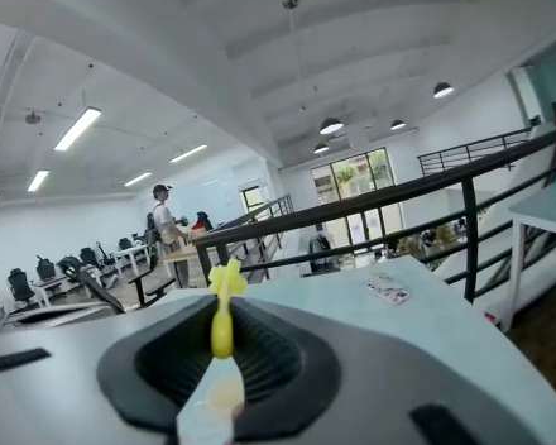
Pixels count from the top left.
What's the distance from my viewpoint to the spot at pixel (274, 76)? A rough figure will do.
3.42 meters.

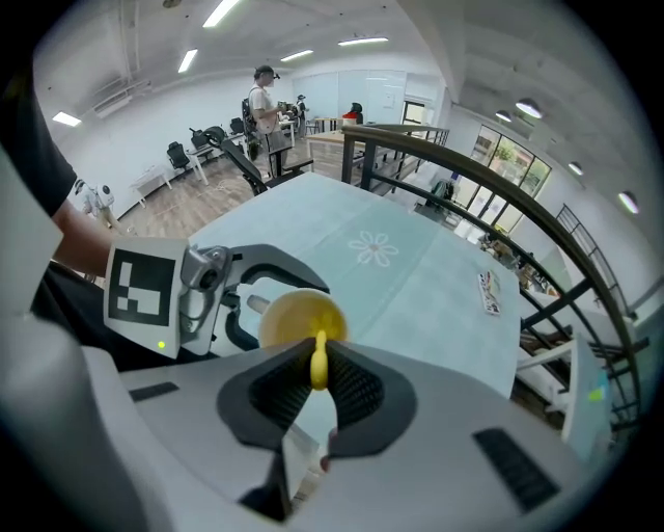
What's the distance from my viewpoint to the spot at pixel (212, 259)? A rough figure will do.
0.12 meters.

